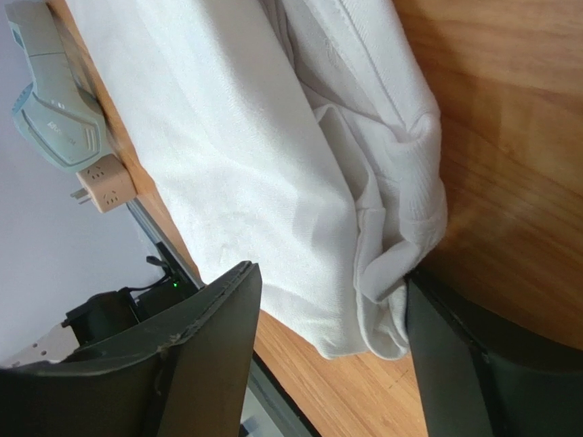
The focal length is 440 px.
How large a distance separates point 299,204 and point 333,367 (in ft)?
0.57

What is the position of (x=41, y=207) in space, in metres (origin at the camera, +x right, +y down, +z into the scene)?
(-0.425, -0.018, 0.789)

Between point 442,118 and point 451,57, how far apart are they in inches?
0.60

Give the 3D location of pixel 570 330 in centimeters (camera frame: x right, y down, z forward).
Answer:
(6.8, 2.7, 10.0)

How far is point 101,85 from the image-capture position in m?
0.51

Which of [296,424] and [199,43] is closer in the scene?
[199,43]

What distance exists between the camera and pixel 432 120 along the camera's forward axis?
0.323 feet

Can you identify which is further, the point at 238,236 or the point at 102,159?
the point at 102,159

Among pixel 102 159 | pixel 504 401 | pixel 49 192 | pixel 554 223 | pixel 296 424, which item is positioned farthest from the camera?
pixel 49 192

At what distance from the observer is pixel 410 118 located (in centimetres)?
10.1

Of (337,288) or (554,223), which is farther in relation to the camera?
(337,288)

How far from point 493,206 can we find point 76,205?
83.4 centimetres

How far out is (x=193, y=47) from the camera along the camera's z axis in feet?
0.43

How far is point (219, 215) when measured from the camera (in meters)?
0.21

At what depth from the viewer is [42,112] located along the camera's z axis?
0.53m

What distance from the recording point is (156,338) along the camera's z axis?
87 millimetres

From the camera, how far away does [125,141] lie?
1.800 feet

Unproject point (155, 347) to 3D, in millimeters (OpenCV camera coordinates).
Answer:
(-24, 23, 82)

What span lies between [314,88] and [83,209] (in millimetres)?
800

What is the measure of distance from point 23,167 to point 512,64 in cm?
81.1

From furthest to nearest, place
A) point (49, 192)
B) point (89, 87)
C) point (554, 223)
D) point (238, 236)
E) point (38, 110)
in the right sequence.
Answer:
point (49, 192)
point (89, 87)
point (38, 110)
point (238, 236)
point (554, 223)

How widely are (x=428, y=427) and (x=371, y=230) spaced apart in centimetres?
5.5

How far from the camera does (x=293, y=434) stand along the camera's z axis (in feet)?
1.63
